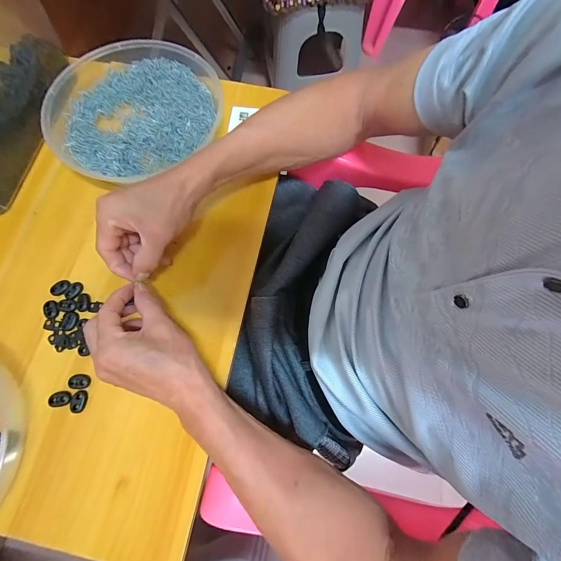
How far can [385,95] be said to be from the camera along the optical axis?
0.311 meters

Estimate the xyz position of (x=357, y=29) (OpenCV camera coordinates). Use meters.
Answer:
(0.237, -0.775, 0.908)

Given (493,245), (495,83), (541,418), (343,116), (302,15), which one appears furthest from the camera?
(302,15)

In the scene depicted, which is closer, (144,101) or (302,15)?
(144,101)

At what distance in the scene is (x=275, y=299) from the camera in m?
0.326

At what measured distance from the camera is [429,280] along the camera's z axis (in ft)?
0.771

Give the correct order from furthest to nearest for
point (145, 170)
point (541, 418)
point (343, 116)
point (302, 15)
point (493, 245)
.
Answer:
point (302, 15), point (145, 170), point (343, 116), point (493, 245), point (541, 418)

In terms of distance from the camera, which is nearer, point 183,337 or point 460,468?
point 460,468

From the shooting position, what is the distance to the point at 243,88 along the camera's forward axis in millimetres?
454

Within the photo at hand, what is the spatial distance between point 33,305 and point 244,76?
1120 mm

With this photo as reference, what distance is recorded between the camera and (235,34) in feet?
3.585

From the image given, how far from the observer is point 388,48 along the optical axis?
1122 mm

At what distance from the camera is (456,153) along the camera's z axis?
0.257m

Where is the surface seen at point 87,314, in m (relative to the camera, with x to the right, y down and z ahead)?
(-0.222, 0.039, 0.340)

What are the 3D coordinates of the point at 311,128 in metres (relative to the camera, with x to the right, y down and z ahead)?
(0.035, -0.175, 0.340)

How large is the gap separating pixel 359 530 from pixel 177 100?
52.9cm

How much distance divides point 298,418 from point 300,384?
0.134 feet

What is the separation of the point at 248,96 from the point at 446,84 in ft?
1.021

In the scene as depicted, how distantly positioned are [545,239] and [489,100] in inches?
5.21

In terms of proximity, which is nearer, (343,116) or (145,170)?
(343,116)

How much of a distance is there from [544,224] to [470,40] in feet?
0.605

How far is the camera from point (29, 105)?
0.375 m

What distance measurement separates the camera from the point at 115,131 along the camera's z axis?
1.354ft
